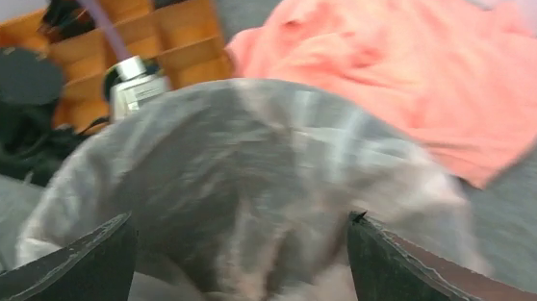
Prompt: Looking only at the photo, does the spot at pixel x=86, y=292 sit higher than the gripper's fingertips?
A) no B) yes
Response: A

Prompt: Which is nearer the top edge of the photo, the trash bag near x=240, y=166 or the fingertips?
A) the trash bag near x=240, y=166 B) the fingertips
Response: A

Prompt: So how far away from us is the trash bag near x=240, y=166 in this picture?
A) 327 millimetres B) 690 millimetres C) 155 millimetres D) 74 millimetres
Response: A

